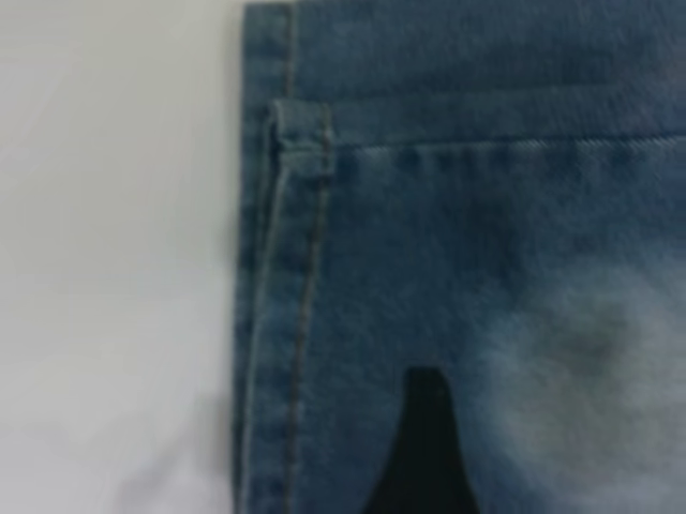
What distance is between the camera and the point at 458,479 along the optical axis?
87 millimetres

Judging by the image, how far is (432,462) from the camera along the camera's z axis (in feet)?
0.306

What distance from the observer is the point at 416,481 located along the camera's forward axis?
0.290 ft

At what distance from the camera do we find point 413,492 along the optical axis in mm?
86

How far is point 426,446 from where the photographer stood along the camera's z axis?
98mm
